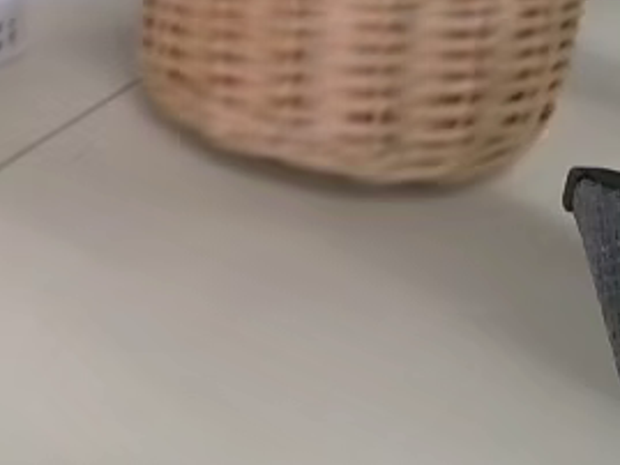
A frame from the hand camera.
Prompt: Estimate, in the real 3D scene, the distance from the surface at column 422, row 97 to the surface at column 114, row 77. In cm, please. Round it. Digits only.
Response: 17

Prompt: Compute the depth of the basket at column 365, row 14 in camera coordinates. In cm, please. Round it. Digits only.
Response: 33

